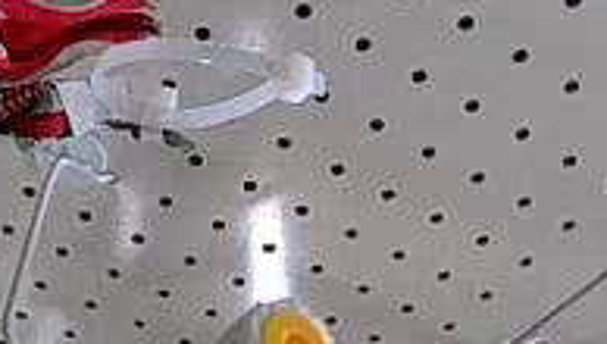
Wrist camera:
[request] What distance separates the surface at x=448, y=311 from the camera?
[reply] From the viewpoint of this photo, the surface at x=448, y=311 is 381 mm away.
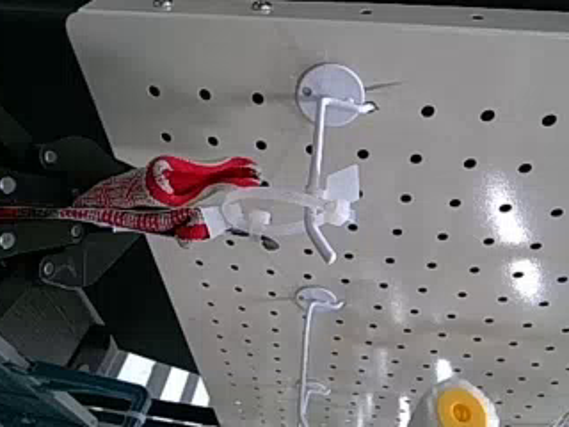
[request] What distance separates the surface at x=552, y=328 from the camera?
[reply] From the viewpoint of this photo, the surface at x=552, y=328 is 289 mm away.
